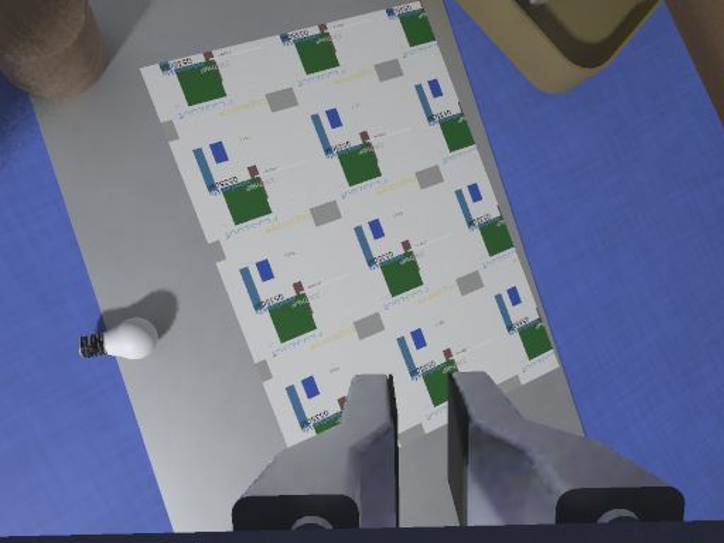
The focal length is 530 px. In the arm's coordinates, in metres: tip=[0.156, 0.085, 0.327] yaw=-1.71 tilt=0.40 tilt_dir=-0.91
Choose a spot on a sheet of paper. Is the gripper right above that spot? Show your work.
Sheet of paper: at (351, 218)
Spot straight below the gripper: (277, 351)
Error right in the picture ≈ 0.052 m
Error up in the picture ≈ 0.091 m
Picture right, in the arm's axes = (cos(yaw), sin(yaw)) = (cos(-1.71), sin(-1.71)) = (-0.139, -0.990)
Picture up, in the arm's axes = (-sin(yaw), cos(yaw)) = (0.990, -0.139)
Move = error right × picture right + error up × picture up = 0.052 × (-0.139, -0.990) + 0.091 × (0.990, -0.139) = (0.083, -0.064) m
New position = tip + move = (0.156, 0.085) + (0.083, -0.064) = (0.239, 0.021) m
Distance to move = √(0.083² + (-0.064)²) = 0.105 m
Lined up (within 0.02 m)? 0.105 ≥ 0.02, so no
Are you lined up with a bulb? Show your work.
Bulb: at (120, 341)
Spot straight below the gripper: (277, 351)
Error right in the picture ≈ -0.091 m
Error up in the picture ≈ 0.011 m
Picture right, in the arm's axes = (cos(yaw), sin(yaw)) = (cos(-1.71), sin(-1.71)) = (-0.139, -0.990)
Picture up, in the arm's axes = (-sin(yaw), cos(yaw)) = (0.990, -0.139)
Move = error right × picture right + error up × picture up = -0.091 × (-0.139, -0.990) + 0.011 × (0.990, -0.139) = (0.024, 0.089) m
New position = tip + move = (0.156, 0.085) + (0.024, 0.089) = (0.180, 0.174) m
Distance to move = √(0.024² + 0.089²) = 0.092 m
Lined up (within 0.02 m)? 0.092 ≥ 0.02, so no
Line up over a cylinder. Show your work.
Cylinder: at (51, 47)
Spot straight below the gripper: (277, 351)
Error right in the picture ≈ -0.122 m
Error up in the picture ≈ 0.168 m
Picture right, in the arm's axes = (cos(yaw), sin(yaw)) = (cos(-1.71), sin(-1.71)) = (-0.139, -0.990)
Picture up, in the arm's axes = (-sin(yaw), cos(yaw)) = (0.990, -0.139)
Move = error right × picture right + error up × picture up = -0.122 × (-0.139, -0.990) + 0.168 × (0.990, -0.139) = (0.183, 0.097) m
New position = tip + move = (0.156, 0.085) + (0.183, 0.097) = (0.339, 0.182) m
Distance to move = √(0.183² + 0.097²) = 0.207 m
Lined up before the move (within 0.02 m)? 0.207 ≥ 0.02, so no
